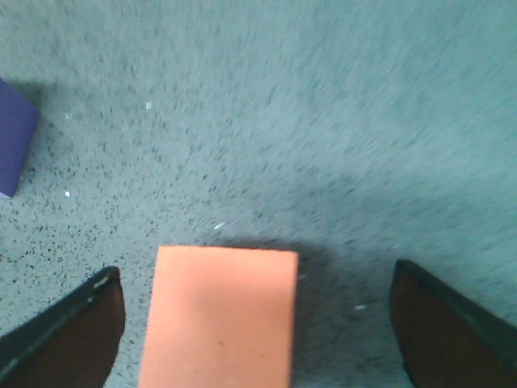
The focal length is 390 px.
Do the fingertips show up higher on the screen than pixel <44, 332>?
yes
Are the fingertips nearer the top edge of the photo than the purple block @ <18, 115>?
no
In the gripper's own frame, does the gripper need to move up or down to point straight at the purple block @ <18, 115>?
up
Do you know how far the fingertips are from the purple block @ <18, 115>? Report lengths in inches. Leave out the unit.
8.3
